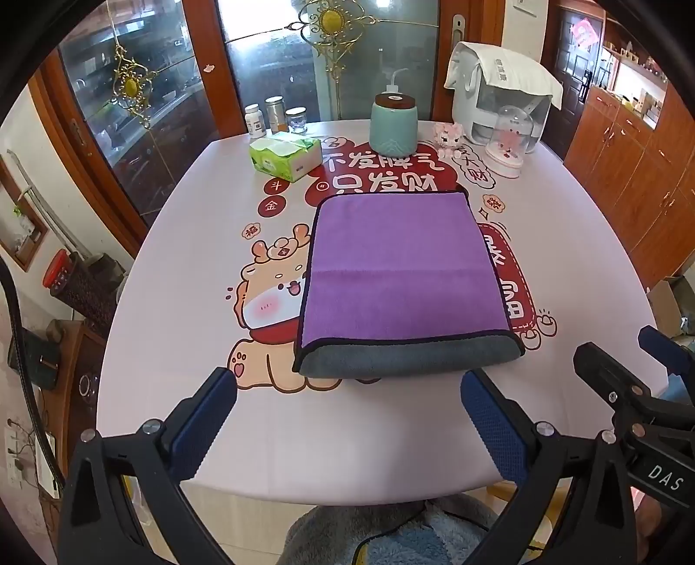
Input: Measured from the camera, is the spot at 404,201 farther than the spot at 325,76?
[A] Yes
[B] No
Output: [B] No
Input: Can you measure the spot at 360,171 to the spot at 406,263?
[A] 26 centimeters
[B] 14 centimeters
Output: [A] 26 centimeters
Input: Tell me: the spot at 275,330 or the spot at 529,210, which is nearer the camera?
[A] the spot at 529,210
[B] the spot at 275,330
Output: [B] the spot at 275,330
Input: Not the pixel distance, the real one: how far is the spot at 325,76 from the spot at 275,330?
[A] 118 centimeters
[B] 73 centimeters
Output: [B] 73 centimeters
